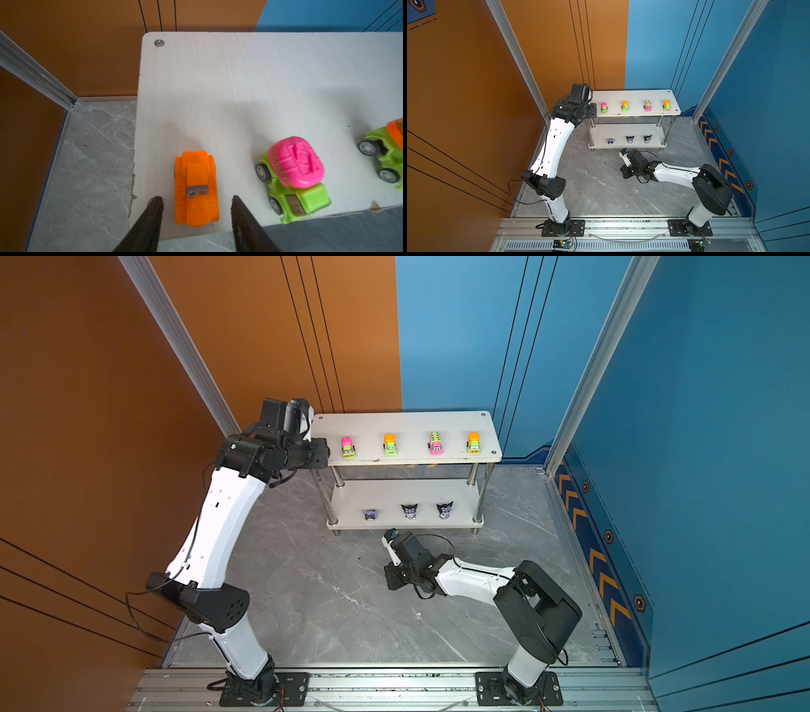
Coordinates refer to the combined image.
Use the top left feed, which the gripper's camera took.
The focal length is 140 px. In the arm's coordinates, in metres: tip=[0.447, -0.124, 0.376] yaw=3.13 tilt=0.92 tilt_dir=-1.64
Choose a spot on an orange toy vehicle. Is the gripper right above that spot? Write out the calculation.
Orange toy vehicle: pixel (196, 174)
Where the gripper would land: (195, 204)
Gap right in the image ≈ -0.001 m
Gap up in the image ≈ 0.016 m
Image right, in the arm's axes = (cos(yaw), sin(yaw)) = (cos(3.13), sin(3.13)) = (-1.000, 0.012)
Image up, in the arm's axes = (-sin(yaw), cos(yaw)) = (-0.012, -1.000)
Move = gap right * image right + gap up * image up = -0.001 * (-1.000, 0.012) + 0.016 * (-0.012, -1.000) = (0.001, -0.016) m
Target = tip + move = (0.447, -0.124) + (0.001, -0.016) = (0.448, -0.140) m
Distance to move = sqrt(0.001^2 + (-0.016)^2) = 0.016 m
Lined up (within 0.02 m)? 0.016 < 0.02, so yes
